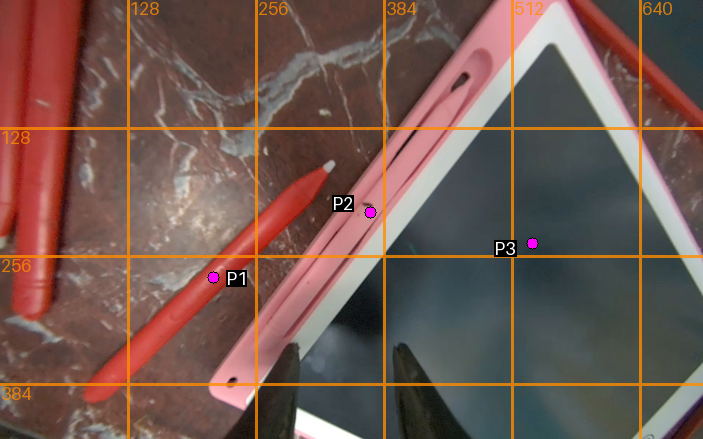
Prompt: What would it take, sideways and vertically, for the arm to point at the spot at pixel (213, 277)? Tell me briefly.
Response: 4.7cm left and 3.1cm up in the tool frame.

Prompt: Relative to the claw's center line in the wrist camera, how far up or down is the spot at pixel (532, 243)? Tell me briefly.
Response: Jog 2.8cm up.

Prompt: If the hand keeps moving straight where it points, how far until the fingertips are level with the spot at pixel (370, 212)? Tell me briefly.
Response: Around 1.9cm forward.

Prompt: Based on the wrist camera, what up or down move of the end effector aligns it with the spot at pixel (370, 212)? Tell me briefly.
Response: A correction of 4.8cm up.

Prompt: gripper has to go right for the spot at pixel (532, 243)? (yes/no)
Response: yes

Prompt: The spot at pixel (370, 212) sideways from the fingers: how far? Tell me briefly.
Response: It's 0.9cm right.

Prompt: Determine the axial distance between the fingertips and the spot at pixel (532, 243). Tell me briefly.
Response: About 3.1cm along the axis.

